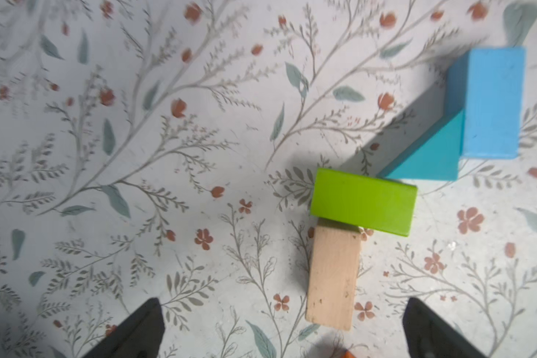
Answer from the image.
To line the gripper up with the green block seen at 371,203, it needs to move 2.1 in right.
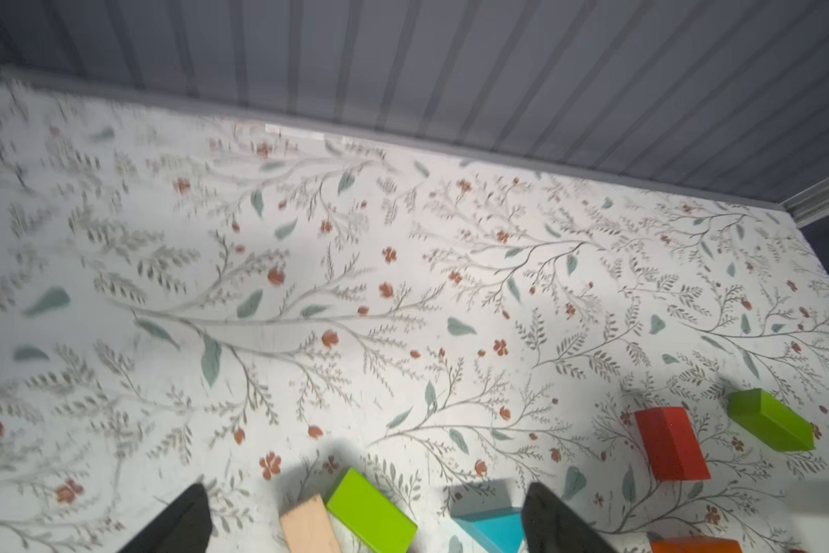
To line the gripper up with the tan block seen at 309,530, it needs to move 1.4 in left.
